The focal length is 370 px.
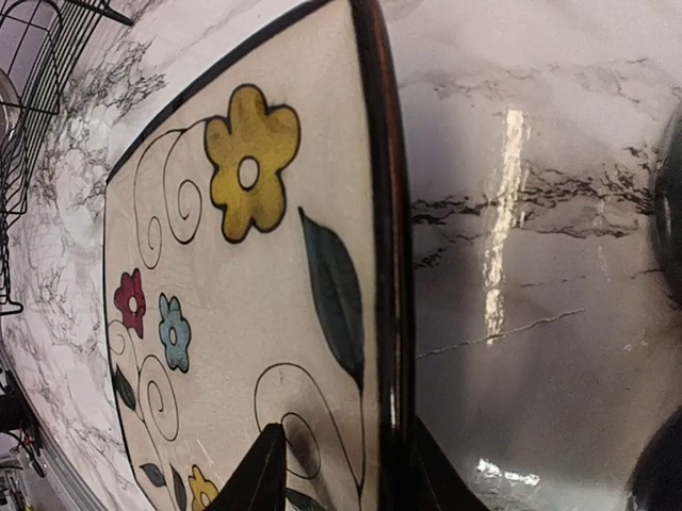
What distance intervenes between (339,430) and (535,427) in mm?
66

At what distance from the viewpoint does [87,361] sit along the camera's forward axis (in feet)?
0.816

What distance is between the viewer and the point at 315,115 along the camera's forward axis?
0.085 metres

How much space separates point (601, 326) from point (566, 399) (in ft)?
0.083

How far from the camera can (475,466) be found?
0.345 ft

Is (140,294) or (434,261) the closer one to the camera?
(434,261)

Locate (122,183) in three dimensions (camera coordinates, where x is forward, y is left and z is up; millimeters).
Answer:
(182, 118, 39)

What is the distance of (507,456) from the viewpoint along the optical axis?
100 mm

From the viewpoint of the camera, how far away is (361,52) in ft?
0.246

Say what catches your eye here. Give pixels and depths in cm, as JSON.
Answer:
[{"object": "plate", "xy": [245, 286], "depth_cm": 10.9}]

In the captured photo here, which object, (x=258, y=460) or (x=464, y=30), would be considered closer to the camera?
(x=258, y=460)

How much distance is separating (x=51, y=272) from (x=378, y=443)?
1.222 feet

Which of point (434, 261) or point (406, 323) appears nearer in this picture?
point (406, 323)

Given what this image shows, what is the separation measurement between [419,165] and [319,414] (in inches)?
3.31

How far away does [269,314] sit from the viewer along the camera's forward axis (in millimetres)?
101

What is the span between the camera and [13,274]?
0.418 m

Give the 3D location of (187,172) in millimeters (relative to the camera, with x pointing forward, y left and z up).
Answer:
(131, 55, 30)

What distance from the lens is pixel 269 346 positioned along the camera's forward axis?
0.335ft
